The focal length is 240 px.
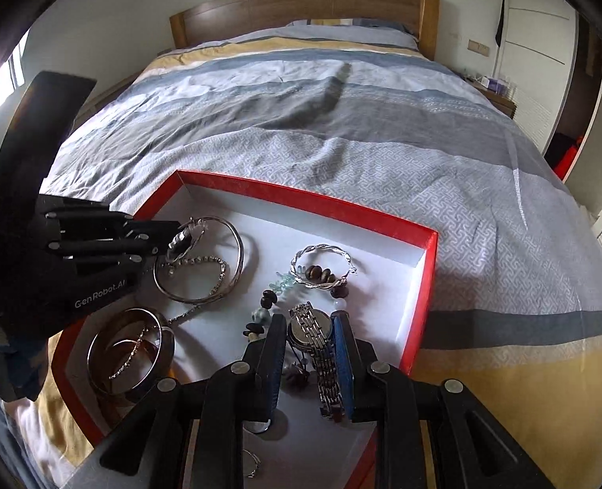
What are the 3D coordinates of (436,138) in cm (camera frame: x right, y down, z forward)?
(15.8, -12.8, 23.7)

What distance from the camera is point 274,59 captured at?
2.147ft

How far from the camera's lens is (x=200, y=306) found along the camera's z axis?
14.6 cm

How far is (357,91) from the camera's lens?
1.155 feet

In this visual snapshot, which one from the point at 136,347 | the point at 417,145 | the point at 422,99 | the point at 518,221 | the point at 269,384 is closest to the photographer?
the point at 269,384

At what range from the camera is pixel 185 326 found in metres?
0.139

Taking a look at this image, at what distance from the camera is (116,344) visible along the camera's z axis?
12.6 centimetres

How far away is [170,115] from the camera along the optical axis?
39.3cm

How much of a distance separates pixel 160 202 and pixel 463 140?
0.338 m

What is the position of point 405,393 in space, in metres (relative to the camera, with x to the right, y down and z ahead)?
(0.031, 0.044, 0.057)

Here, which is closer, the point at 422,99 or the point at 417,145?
the point at 417,145

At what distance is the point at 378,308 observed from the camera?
0.132 metres

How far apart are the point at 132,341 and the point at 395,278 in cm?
17.8

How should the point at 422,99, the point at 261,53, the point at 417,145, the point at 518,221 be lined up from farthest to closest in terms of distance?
the point at 261,53 > the point at 422,99 > the point at 417,145 > the point at 518,221

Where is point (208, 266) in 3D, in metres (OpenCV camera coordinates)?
(-0.065, 0.015, 0.164)

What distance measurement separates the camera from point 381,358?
0.378 feet

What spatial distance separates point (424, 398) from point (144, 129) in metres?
0.557

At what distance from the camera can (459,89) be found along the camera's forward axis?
39.8 centimetres

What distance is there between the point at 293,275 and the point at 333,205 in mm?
48

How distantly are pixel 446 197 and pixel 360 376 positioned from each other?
16.5 cm

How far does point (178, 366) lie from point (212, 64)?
1148mm

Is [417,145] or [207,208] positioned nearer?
[207,208]

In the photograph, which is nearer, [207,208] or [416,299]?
[416,299]
